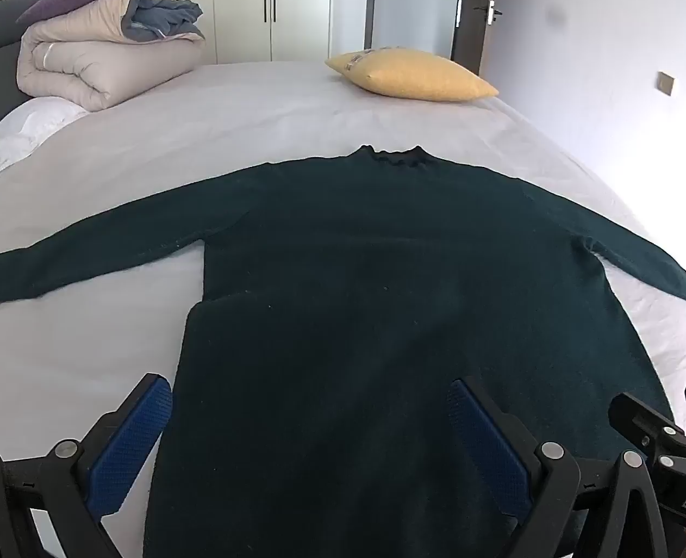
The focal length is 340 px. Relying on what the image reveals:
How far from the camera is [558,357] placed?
0.295 m

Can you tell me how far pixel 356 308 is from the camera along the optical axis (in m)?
0.321

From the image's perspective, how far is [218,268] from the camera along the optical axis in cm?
35.0

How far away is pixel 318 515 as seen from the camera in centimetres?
18.7

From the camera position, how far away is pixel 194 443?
0.704ft

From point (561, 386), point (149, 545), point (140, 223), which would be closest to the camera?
point (149, 545)

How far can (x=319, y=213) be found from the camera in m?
0.430

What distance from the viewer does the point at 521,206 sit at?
1.571ft

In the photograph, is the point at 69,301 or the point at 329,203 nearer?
the point at 69,301

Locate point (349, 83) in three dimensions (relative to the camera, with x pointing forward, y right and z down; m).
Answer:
(1.087, 0.040, -0.715)

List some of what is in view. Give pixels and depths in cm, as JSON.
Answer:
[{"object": "sweater", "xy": [374, 285], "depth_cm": 34.5}]

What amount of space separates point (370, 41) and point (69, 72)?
308.4cm

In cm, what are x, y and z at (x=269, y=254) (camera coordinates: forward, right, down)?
(37.1, -8.2, -2.8)

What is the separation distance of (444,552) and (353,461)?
100 millimetres

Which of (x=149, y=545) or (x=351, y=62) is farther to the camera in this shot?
(x=351, y=62)

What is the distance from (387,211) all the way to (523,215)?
0.221 m

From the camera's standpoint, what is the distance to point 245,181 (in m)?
0.482

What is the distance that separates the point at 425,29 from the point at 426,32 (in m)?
0.043
